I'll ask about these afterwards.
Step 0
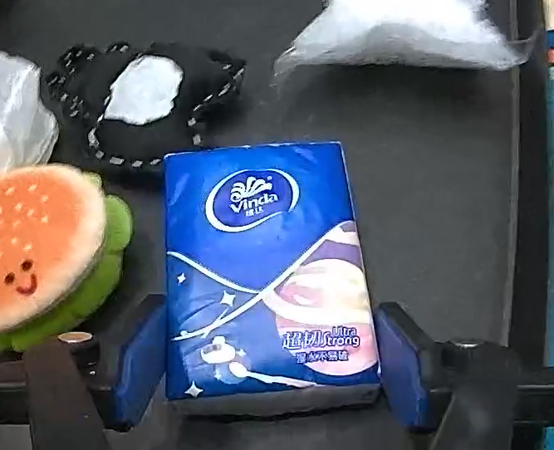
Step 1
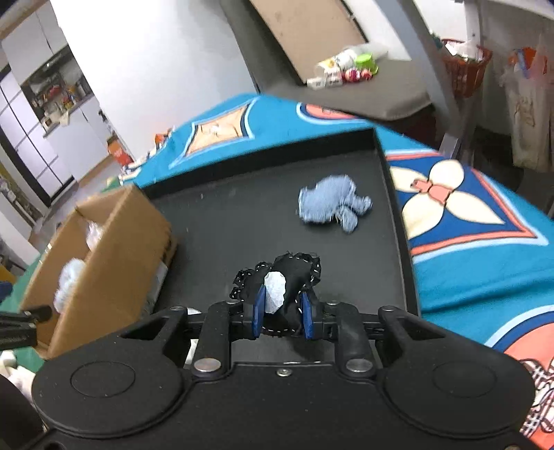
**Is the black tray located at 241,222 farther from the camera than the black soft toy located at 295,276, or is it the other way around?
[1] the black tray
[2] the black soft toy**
1

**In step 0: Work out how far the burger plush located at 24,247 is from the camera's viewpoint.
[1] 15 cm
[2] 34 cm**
1

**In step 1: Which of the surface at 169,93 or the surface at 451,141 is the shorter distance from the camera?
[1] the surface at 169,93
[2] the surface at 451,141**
2

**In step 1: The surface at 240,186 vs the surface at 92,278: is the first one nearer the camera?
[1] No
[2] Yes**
1

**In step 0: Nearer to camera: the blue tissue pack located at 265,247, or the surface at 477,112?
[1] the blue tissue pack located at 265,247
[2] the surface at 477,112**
1

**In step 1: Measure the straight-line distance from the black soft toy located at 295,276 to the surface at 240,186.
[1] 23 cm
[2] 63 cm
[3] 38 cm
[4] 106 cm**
1

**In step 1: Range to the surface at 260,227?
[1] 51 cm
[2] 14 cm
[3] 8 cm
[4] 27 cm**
4

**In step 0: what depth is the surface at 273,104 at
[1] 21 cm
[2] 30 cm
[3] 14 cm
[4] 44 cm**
1

